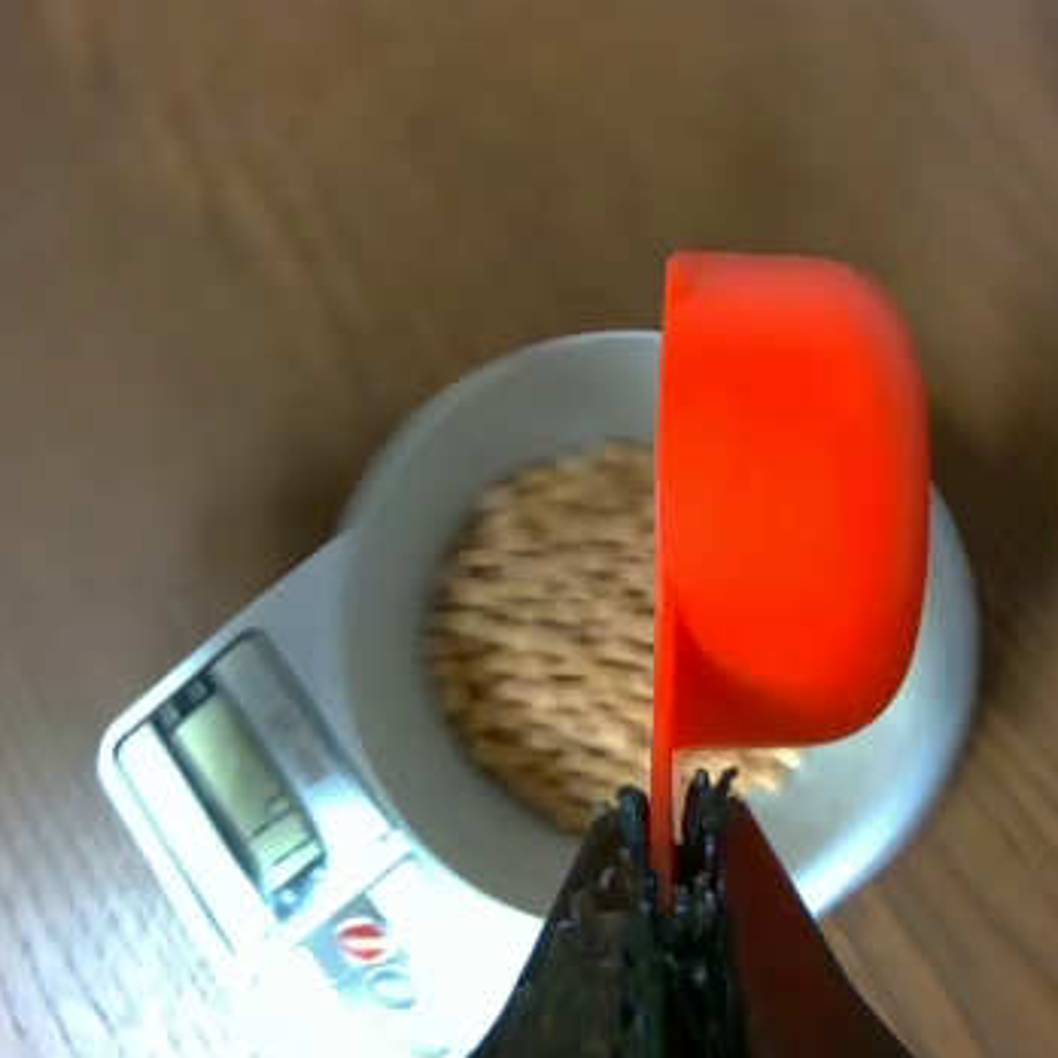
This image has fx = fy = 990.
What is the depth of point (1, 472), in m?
0.301
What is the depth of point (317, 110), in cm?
31.6
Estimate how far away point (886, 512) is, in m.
0.091
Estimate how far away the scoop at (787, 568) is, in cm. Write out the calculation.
Physical size ≈ 2.6 cm
Endpoints: (658, 566), (926, 571)
Size in pixels = √((926 - 658)² + (571 - 566)²) = 268 px
Depth = focal length × physical size / size in pixels = 990 × 2.6 / 268 = 9.6 cm
